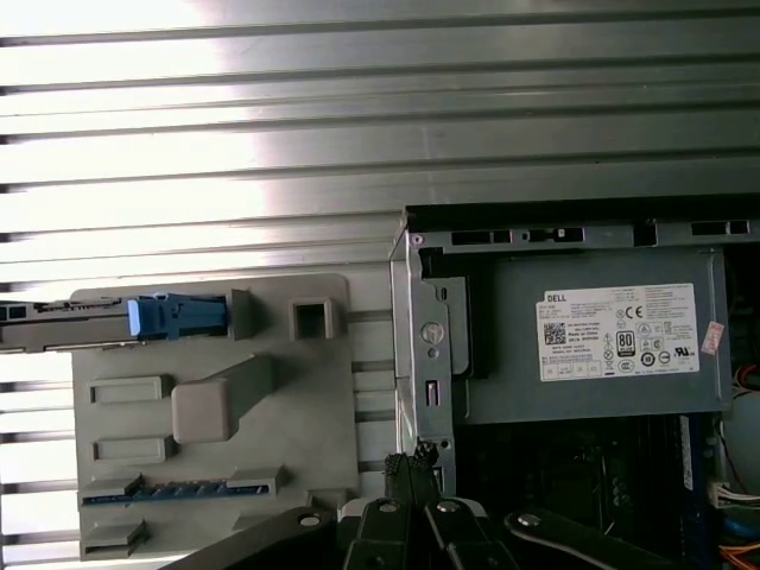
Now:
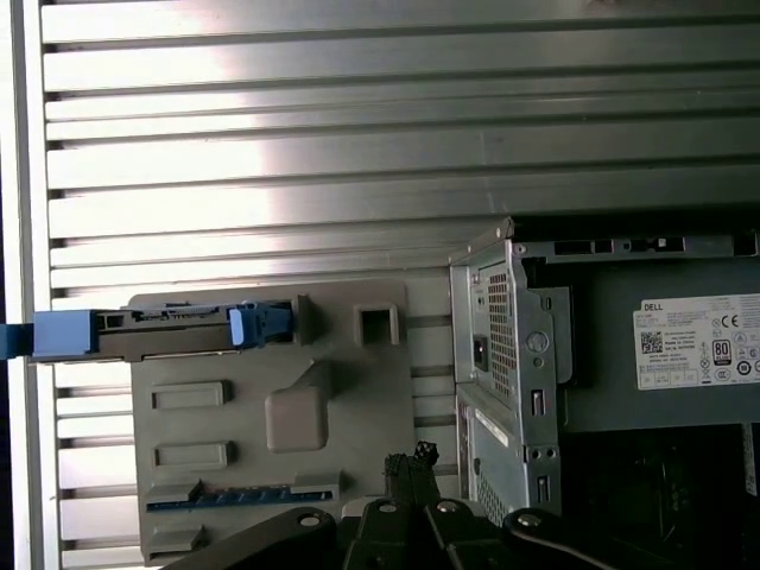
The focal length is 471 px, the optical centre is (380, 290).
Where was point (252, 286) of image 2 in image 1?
[196, 281]
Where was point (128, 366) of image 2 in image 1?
[69, 361]
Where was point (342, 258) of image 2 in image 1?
[285, 253]
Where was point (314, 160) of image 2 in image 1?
[258, 155]
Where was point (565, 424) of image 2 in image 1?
[466, 416]
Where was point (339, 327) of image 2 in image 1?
[279, 321]
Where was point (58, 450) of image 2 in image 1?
[0, 445]
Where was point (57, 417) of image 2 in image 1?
[0, 412]
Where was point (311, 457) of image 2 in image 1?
[250, 452]
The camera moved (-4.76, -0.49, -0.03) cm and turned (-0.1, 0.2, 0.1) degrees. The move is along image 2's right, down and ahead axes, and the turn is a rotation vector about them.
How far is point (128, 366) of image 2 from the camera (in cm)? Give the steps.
In image 1: (69, 361)
Lens distortion: small
With the camera's turn undone = (69, 361) rotated by (0.1, -0.2, -0.1) degrees = (67, 361)
Parallax in x = 67 - 128 = -61 px
Pixels from centre = 67 - 380 = -313 px
Depth = (focal length * move right - pixels from centre * move ahead) / parallax = (471 * (-4.76) - (-313) * (-0.03)) / (-61) = (-2241.96 - 9.39) / (-61) = -2251.35 / (-61) = 36.9 cm
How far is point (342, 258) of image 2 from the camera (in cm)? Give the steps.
In image 1: (285, 253)
Lens distortion: small
With the camera's turn undone = (285, 253) rotated by (0.1, -0.2, -0.1) degrees = (283, 252)
Parallax in x = 283 - 342 = -59 px
Pixels from centre = 283 - 380 = -97 px
Depth = (focal length * move right - pixels from centre * move ahead) / parallax = (471 * (-4.76) - (-97) * (-0.03)) / (-59) = (-2241.96 - 2.91) / (-59) = -2244.87 / (-59) = 38.0 cm
